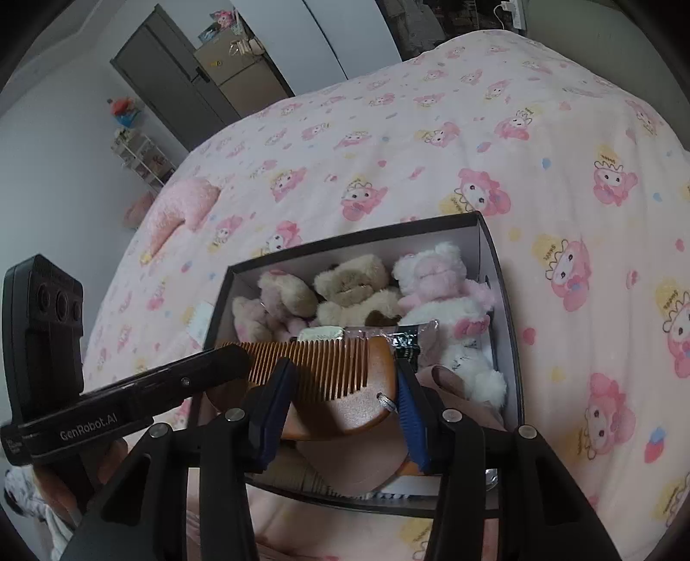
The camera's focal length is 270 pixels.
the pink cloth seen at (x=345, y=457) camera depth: 16.2 cm
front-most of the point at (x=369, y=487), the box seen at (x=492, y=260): the point at (x=369, y=487)
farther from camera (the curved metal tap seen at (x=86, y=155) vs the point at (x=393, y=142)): not in the image
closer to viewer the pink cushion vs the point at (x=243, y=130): the pink cushion
